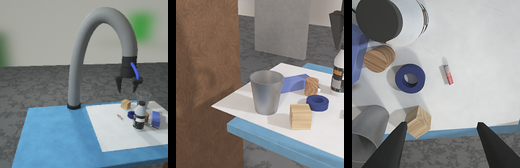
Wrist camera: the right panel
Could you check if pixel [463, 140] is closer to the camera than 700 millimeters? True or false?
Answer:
False
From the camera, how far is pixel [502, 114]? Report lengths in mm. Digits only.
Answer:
322
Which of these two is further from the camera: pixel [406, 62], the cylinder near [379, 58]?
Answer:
pixel [406, 62]
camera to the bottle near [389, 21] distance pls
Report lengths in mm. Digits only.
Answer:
92
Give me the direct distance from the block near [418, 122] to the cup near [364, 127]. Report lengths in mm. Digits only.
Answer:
102
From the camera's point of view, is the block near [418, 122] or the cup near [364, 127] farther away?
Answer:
block
